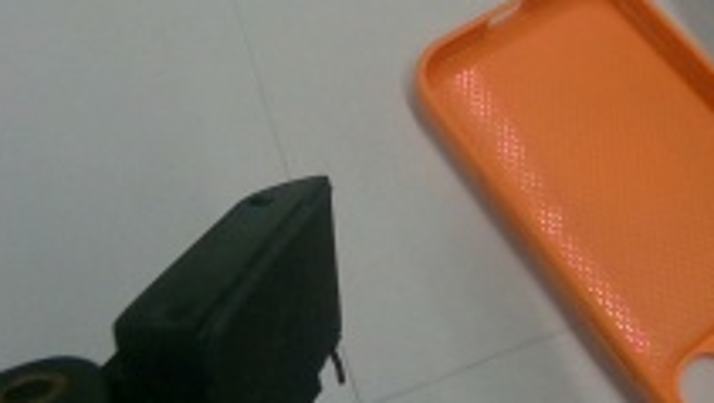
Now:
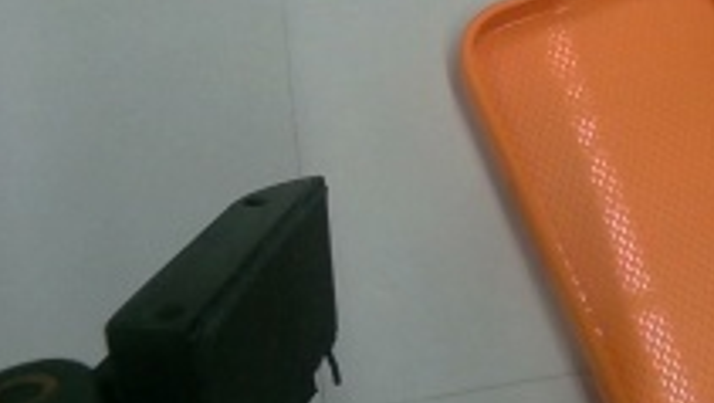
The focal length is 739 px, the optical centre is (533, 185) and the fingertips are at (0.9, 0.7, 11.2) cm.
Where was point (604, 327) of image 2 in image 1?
[590, 282]
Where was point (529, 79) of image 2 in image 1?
[481, 98]
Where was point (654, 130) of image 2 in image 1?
[596, 120]
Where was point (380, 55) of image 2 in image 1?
[348, 101]
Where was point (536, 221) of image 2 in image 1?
[513, 206]
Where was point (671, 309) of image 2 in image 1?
[645, 256]
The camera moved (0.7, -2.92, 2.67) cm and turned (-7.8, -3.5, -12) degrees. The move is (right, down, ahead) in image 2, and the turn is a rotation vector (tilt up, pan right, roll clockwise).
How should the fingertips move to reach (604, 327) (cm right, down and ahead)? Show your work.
Same point in image 1: (590, 282)
Lens distortion: small
Corrected for the turn = (590, 282) rotated by (7.8, 3.5, 12) degrees = (624, 196)
Shift in y = 196 - 327 = -131 px
Pixels from centre = 196 - 185 = 11 px
Depth = (focal length * move down - pixels from centre * move ahead) / shift = (739 * (-2.92) - 11 * 2.67) / (-131) = (-2157.88 - 29.37) / (-131) = -2187.25 / (-131) = 16.7 cm
Right of the camera = (x - centre x) * depth / focal length = (604 - 533) * 16.7 / 739 = 1.6 cm
Down from the camera = (y - centre y) * depth / focal length = (327 - 185) * 16.7 / 739 = 3.2 cm
Offset = (right, down, depth) - fingertips = (1.6, 3.2, 16.7) - (0.9, 0.7, 11.2) = (0.7, 2.5, 5.5) cm
Would closing now pinch that exact spot? no
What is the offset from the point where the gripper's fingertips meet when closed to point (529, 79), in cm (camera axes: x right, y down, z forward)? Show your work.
Same point in image 1: (481, 98)
Lens distortion: small
Corrected for the turn = (481, 98) rotated by (7.8, 3.5, 12) degrees = (556, -10)
Shift in y = -10 - 79 = -89 px
Pixels from centre = -10 - 185 = -195 px
Depth = (focal length * move down - pixels from centre * move ahead) / shift = (739 * (-2.92) - (-195) * 2.67) / (-89) = (-2157.88 - (-520.65)) / (-89) = -1637.23 / (-89) = 18.4 cm
Right of the camera = (x - centre x) * depth / focal length = (529 - 533) * 18.4 / 739 = -0.1 cm
Down from the camera = (y - centre y) * depth / focal length = (79 - 185) * 18.4 / 739 = -2.6 cm
Offset = (right, down, depth) - fingertips = (-0.1, -2.6, 18.4) - (0.9, 0.7, 11.2) = (-1.0, -3.3, 7.2) cm
Would closing now pinch that exact spot? no
